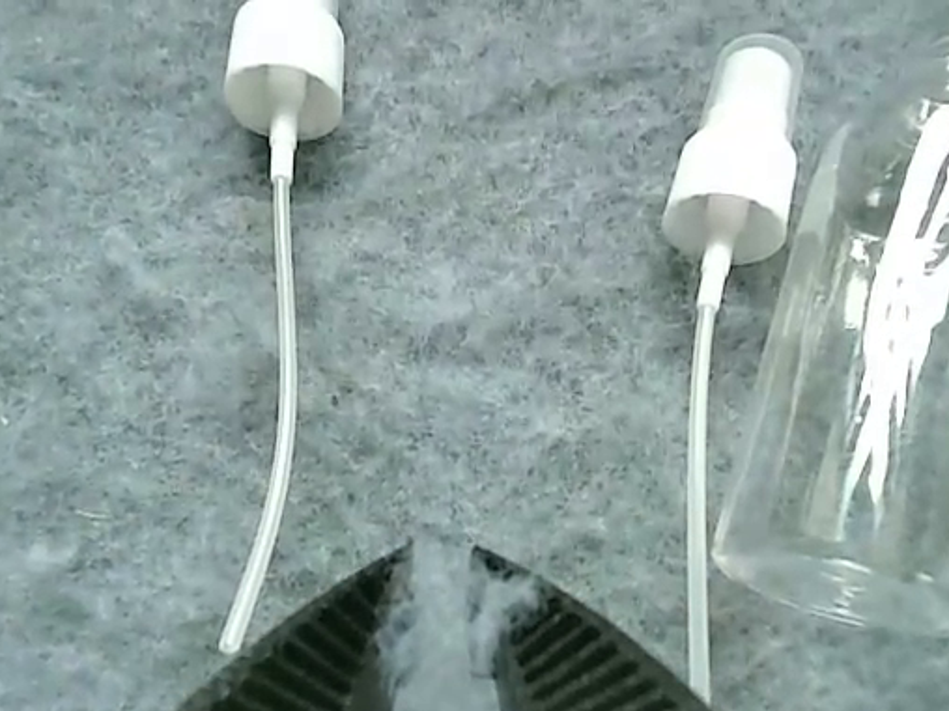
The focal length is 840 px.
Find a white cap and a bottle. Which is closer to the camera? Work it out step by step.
White cap: at (738, 153), depth ≈ 16.3 cm
Bottle: at (867, 514), depth ≈ 13.9 cm
Depths: 13.9 < 16.3
Closer: bottle
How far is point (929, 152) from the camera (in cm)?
15.3
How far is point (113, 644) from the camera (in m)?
0.154
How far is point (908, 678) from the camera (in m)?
0.153
